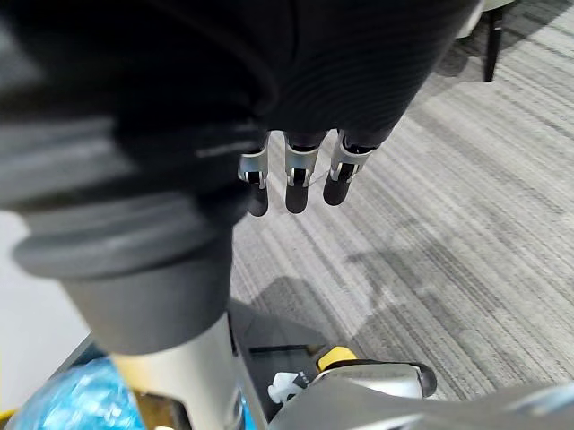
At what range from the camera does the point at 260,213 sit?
0.169 meters

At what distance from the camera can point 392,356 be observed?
0.500 meters

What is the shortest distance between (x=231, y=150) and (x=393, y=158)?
2.089ft

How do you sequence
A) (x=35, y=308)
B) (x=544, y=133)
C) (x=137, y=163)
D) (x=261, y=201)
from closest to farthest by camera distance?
(x=137, y=163) → (x=261, y=201) → (x=35, y=308) → (x=544, y=133)

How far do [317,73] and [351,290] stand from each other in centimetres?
55.4

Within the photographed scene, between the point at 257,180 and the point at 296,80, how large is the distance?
0.081 meters

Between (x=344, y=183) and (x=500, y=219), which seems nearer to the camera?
(x=344, y=183)

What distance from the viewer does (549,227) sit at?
0.452 meters

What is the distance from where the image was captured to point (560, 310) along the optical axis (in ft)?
1.362

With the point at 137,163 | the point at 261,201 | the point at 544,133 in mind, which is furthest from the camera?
the point at 544,133

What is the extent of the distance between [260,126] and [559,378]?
1.959 feet

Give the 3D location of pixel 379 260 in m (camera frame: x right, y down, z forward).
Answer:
(0.209, 0.073, 0.560)

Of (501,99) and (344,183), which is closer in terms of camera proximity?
(344,183)

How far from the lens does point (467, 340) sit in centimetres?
45.7

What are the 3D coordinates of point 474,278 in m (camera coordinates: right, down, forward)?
(0.347, 0.094, 0.478)

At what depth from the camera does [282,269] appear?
2.147 ft

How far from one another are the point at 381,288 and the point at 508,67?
53.7cm

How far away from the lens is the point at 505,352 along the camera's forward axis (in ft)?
1.413

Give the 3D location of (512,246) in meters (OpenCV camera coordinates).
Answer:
(0.406, 0.038, 0.467)

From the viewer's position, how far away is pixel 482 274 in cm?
47.5

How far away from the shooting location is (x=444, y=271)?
0.502 m

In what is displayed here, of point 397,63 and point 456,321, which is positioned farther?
point 456,321
